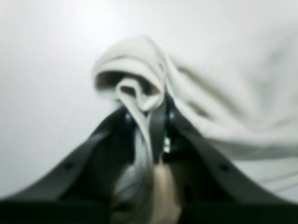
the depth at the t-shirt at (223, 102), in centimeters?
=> About 14.1 cm.
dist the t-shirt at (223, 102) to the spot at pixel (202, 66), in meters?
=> They're about 0.035 m apart.
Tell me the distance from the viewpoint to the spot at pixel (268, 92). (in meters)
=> The spot at pixel (268, 92) sits about 0.145 m away.
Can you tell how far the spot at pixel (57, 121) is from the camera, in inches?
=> The spot at pixel (57, 121) sits about 5.0 in away.
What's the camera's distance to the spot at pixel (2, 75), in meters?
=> Maybe 0.116 m.
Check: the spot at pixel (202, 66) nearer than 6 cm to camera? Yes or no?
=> No.
